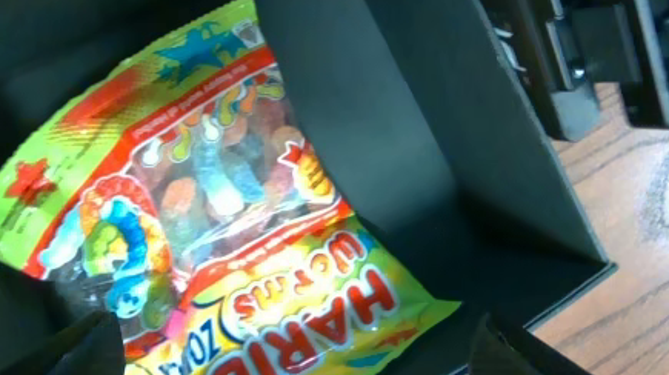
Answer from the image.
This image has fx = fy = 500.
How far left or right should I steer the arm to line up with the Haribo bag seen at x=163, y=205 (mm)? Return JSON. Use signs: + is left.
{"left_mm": 51}

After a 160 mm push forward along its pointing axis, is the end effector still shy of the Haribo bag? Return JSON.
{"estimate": false}

